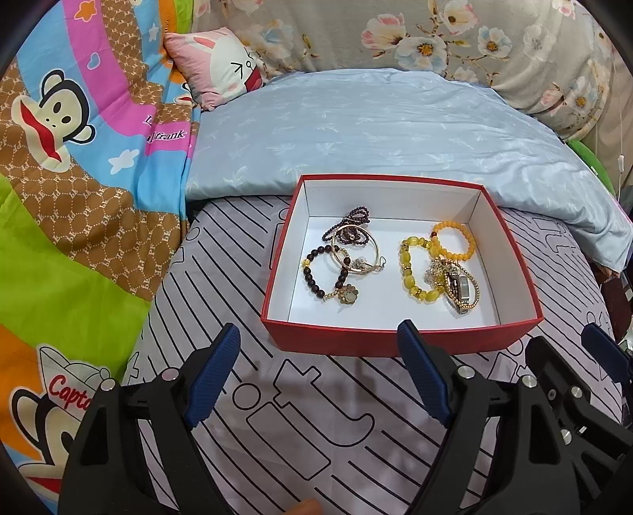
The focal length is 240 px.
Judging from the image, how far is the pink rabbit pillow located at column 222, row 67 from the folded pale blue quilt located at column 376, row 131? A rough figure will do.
600 mm

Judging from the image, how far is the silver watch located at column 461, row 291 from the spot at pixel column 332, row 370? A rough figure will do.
144 mm

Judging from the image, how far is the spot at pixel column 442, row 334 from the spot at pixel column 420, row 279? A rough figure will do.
106 mm

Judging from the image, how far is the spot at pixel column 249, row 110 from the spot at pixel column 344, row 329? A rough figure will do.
631 mm

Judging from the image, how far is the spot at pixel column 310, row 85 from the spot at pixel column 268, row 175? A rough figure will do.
599 mm

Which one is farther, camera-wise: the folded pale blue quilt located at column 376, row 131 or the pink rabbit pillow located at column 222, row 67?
the pink rabbit pillow

